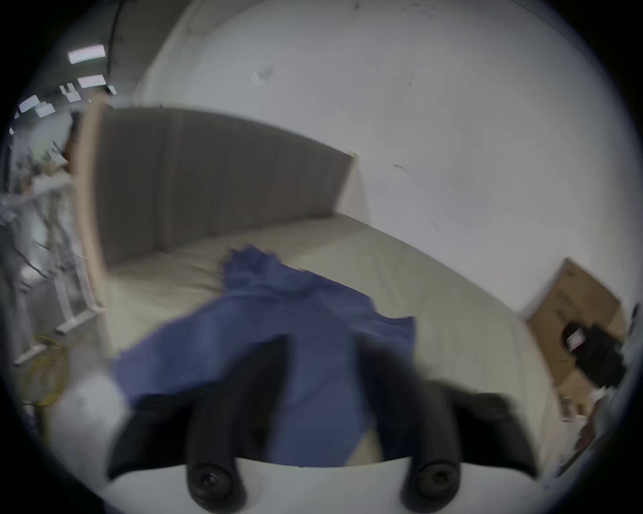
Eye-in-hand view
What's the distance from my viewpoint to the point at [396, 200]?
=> The distance between the camera and the point at [396, 200] comes out to 99.8 centimeters.
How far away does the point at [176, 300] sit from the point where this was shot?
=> The camera sees the point at [176, 300] at a depth of 27.9 centimeters.
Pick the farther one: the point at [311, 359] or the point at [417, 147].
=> In this photo, of the point at [311, 359] and the point at [417, 147], the more distant one is the point at [417, 147].
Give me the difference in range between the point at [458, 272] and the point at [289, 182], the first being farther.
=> The difference in camera distance, the point at [458, 272] minus the point at [289, 182], is 27.1 centimeters.
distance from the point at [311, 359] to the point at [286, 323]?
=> The direct distance between the point at [311, 359] and the point at [286, 323] works out to 8.0 centimeters.
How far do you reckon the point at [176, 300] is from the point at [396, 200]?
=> The real-world distance between the point at [176, 300] and the point at [396, 200] is approximately 107.6 centimeters.
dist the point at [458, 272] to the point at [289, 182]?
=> The distance of the point at [458, 272] from the point at [289, 182] is about 100.0 centimeters.
